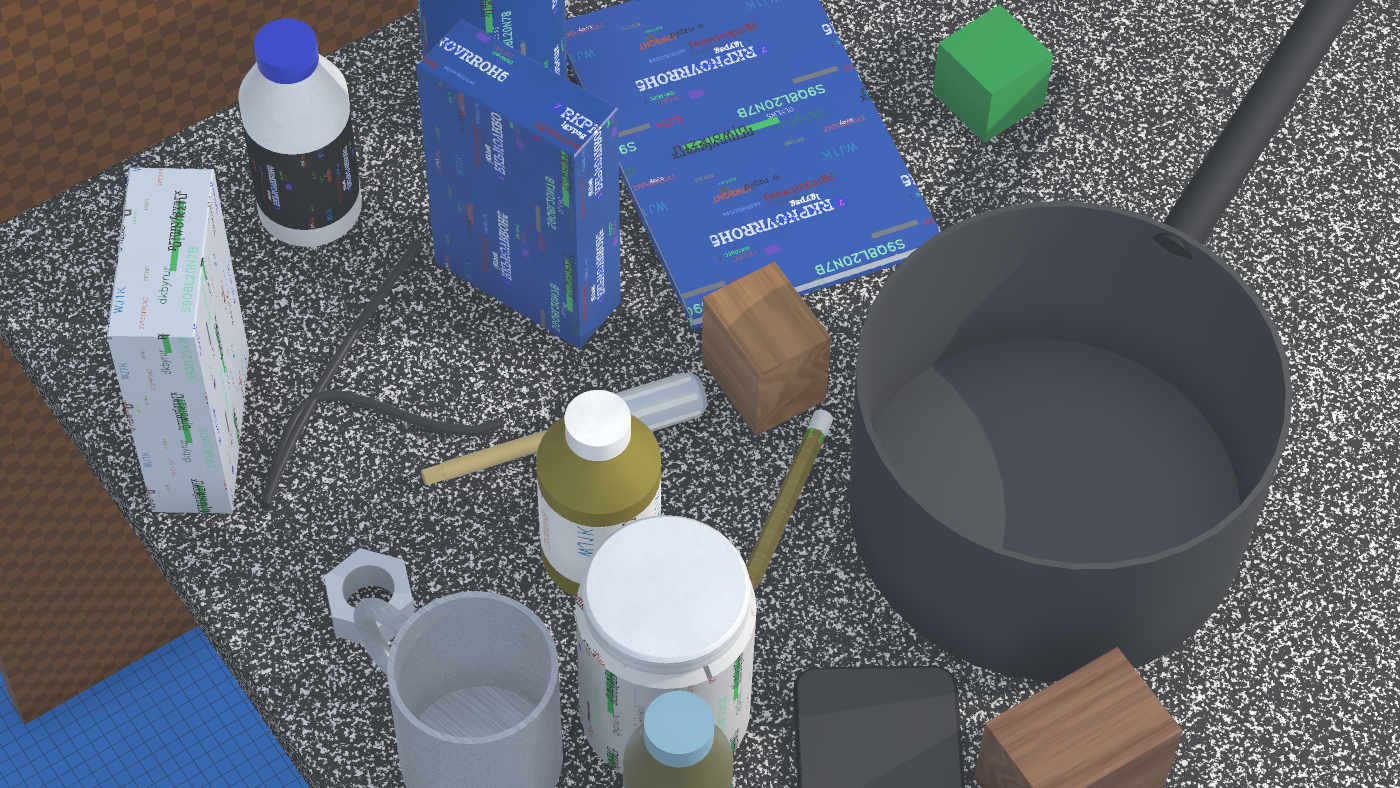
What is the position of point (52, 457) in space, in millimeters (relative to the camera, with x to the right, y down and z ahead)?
(-445, 44, 2214)

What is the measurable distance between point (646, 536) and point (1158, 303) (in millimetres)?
307

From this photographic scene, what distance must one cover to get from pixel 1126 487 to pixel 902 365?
0.12m

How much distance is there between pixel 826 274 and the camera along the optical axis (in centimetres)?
163.2

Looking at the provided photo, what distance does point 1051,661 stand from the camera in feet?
4.93

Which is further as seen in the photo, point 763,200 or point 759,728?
point 763,200

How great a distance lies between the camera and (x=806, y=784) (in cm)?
148.4

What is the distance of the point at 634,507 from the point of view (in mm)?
1477

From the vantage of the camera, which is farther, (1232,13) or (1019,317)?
(1232,13)

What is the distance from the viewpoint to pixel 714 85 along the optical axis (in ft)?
5.56

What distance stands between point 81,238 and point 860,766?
0.49 metres

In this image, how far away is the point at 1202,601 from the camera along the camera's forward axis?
1505mm

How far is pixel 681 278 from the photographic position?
1.63m

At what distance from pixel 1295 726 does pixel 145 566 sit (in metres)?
1.12

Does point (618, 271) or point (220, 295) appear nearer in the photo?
point (220, 295)

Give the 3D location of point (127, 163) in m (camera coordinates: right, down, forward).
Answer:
(-0.298, -0.120, 1.675)

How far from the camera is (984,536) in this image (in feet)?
5.12
